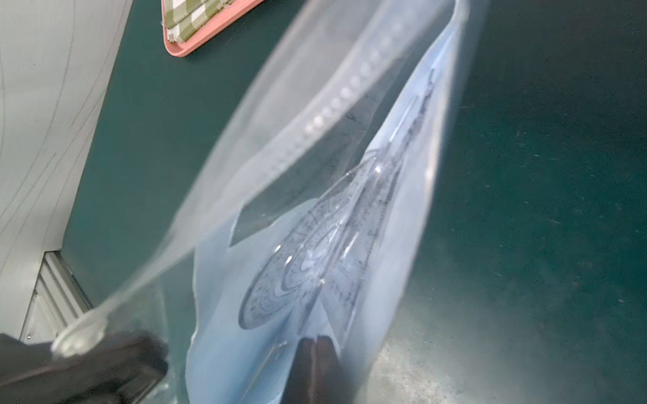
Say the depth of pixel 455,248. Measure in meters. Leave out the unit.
0.234
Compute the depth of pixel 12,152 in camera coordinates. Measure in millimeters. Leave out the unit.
440
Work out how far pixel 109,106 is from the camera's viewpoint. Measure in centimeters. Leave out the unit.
48.5
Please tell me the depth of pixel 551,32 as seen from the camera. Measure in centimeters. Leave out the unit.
21.1
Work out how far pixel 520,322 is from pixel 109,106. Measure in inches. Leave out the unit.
22.6
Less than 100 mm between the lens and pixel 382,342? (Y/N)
N
